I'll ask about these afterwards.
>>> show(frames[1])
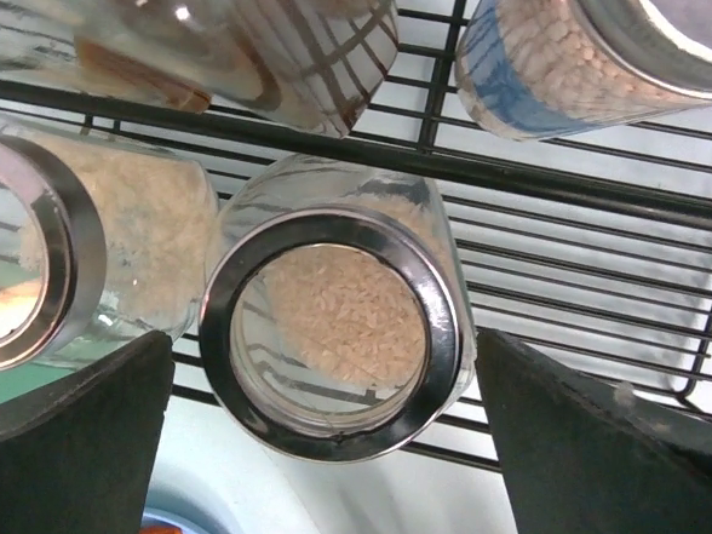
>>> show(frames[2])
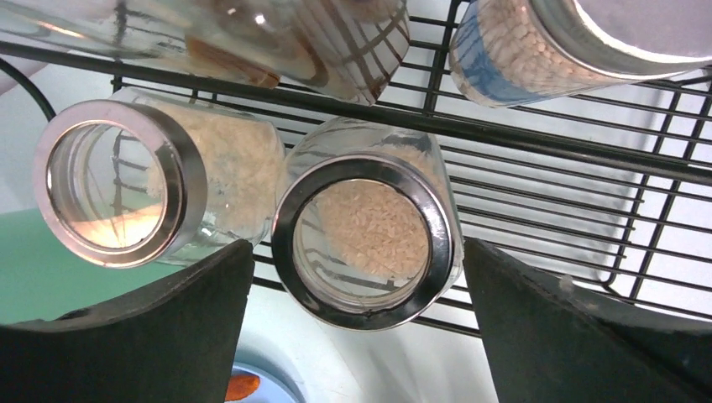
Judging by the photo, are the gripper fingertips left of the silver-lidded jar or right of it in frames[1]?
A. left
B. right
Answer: B.
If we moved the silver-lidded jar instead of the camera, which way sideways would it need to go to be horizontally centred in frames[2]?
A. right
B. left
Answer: A.
